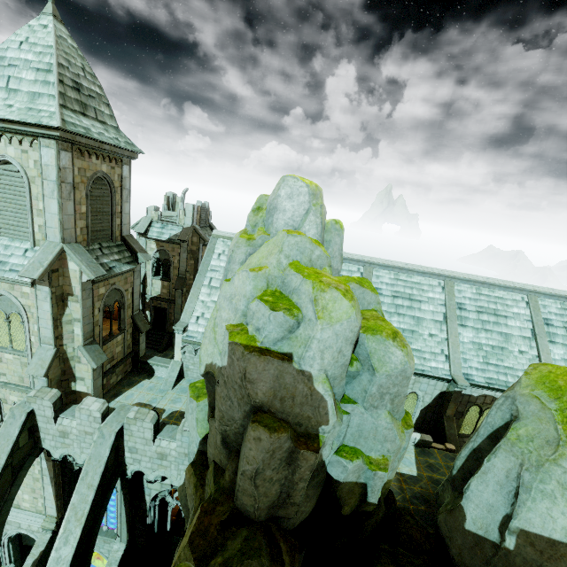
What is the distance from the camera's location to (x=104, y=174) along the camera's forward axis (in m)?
14.7

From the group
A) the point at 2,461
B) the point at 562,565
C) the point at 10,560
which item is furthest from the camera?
the point at 10,560

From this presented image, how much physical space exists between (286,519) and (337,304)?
7192mm

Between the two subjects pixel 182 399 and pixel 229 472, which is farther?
pixel 182 399

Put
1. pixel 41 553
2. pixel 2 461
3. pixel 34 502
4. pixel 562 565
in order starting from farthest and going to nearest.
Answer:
pixel 34 502, pixel 41 553, pixel 2 461, pixel 562 565

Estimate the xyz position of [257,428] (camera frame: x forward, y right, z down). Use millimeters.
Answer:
(7266, -670, 3712)

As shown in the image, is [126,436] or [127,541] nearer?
[126,436]

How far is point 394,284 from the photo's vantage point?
2091 centimetres

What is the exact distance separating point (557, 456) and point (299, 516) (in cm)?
778

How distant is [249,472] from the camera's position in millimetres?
7293

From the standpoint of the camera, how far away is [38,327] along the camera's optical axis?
13445 millimetres

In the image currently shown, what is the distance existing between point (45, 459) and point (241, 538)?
13772mm

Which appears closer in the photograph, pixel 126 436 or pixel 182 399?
pixel 126 436

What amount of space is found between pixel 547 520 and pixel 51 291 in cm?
1943

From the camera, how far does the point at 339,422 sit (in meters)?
8.33

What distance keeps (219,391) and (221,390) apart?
0.65 feet

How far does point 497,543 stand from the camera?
8461 mm

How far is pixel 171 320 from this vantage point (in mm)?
29172

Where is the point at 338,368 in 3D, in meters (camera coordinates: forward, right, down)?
(8.11, 1.58, 2.45)

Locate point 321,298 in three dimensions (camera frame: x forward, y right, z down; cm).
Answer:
(780, 104, 40)

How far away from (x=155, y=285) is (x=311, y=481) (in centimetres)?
2441

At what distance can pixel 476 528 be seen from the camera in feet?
29.7

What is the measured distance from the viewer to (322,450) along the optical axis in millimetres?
7898
